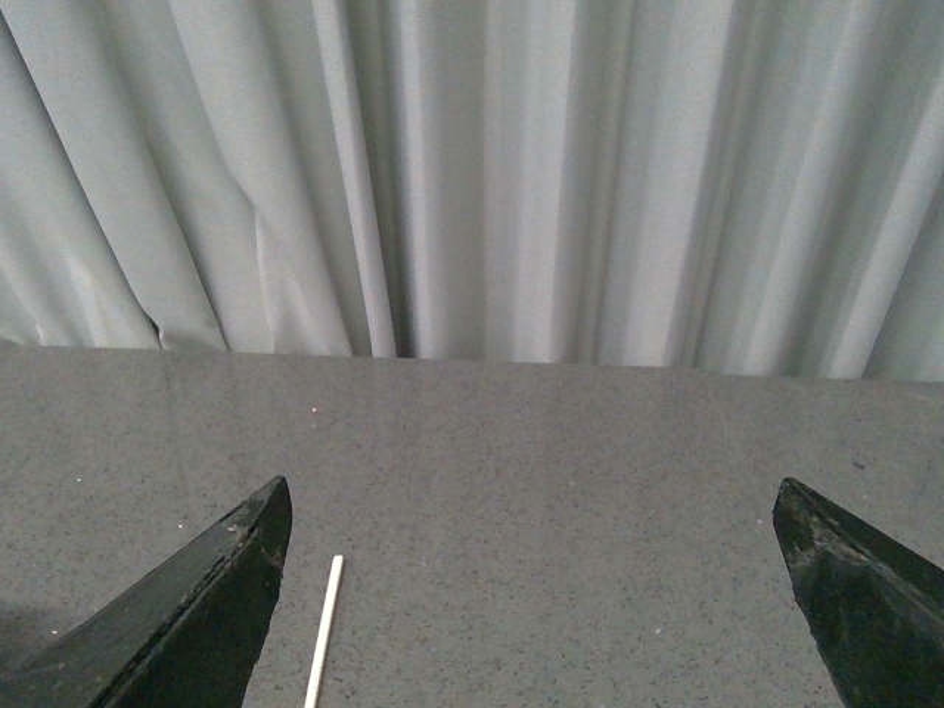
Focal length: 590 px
How far in front of the tool tip does the chopsticks at 322,633 sit along the gripper's axis, ignoring sideways offset? Answer in metres.

About 0.169 metres

End effector frame, image vertical: up or down toward the chopsticks at 322,633?

Down

For alignment with the chopsticks at 322,633, what lateral step should the arm take? Answer in metres.

Left by 0.109 metres

